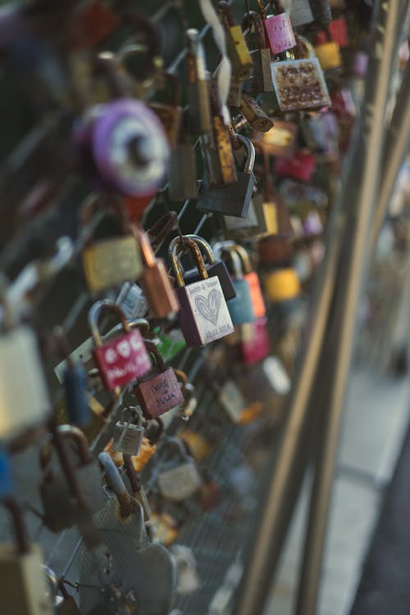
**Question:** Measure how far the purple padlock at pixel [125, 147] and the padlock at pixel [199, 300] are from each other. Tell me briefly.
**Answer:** Estimated: 8.5 in.

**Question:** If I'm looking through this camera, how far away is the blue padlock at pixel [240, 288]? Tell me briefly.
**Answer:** The blue padlock at pixel [240, 288] sits about 34.3 in away.

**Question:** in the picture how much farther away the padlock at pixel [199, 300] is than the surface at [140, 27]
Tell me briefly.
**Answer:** 6.1 in.

